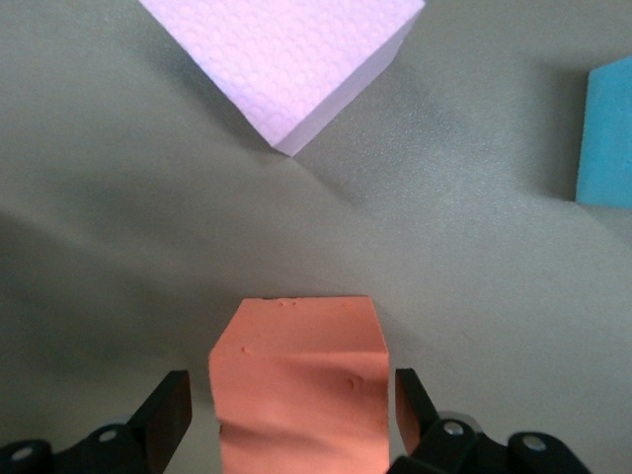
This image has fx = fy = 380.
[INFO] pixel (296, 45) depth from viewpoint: 10.5 centimeters.
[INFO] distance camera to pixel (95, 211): 17.5 centimeters.
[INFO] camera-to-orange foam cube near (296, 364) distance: 12.0 centimeters.
